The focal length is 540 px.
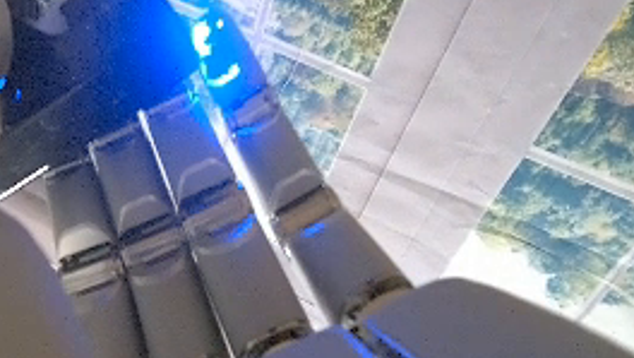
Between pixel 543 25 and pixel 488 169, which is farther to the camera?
pixel 488 169

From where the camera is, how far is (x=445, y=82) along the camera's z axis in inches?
21.29

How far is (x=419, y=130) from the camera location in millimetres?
561

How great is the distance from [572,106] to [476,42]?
0.095m

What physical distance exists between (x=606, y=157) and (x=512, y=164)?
69 mm

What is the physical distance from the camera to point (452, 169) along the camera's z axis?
1.878ft

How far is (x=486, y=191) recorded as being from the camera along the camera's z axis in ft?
1.890

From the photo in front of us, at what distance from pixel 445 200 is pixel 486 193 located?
0.036 metres

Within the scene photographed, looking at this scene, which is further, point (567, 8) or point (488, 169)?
point (488, 169)

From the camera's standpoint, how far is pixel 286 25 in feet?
1.774

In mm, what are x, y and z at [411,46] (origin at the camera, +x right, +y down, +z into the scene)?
(77, -106, 532)

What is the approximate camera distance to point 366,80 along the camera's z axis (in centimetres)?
55.0

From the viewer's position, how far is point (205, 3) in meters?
0.543

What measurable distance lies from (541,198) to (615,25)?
0.468ft

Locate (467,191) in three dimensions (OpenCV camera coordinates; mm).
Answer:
(137, 14, 578)

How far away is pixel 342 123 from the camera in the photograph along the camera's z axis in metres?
0.572
